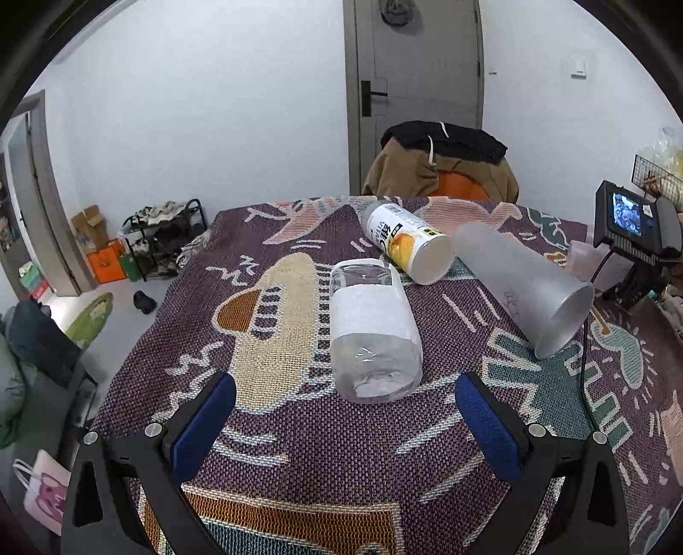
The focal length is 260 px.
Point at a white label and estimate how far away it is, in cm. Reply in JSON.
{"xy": [372, 328], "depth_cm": 16.0}
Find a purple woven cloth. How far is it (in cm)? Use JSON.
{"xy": [299, 448], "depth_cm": 15.6}
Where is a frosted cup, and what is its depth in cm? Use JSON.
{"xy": [525, 281], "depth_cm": 20.0}
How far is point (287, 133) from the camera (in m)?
1.322
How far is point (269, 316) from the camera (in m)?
0.258
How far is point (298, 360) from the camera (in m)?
0.216
